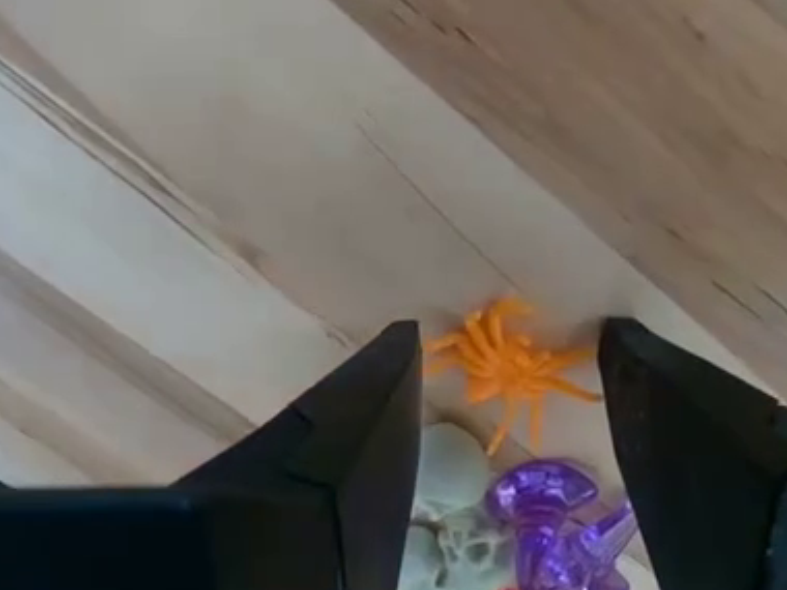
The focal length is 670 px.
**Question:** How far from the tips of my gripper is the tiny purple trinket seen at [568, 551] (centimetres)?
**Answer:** Around 4.4 cm to the tiny purple trinket seen at [568, 551].

